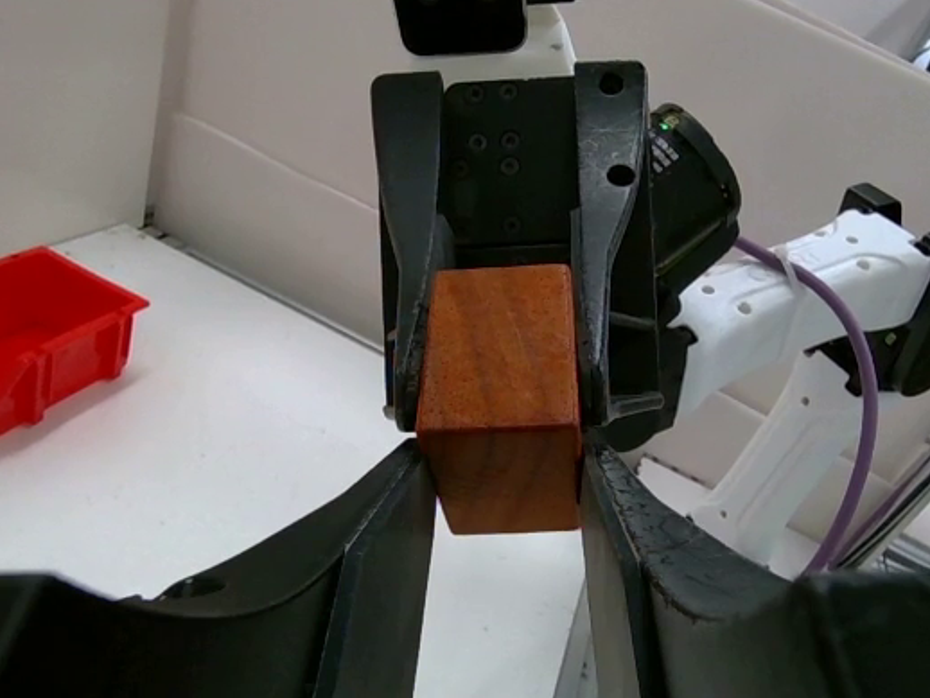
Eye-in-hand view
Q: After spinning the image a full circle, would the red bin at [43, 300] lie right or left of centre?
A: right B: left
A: B: left
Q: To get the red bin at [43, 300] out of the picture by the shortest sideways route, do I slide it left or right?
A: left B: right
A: A: left
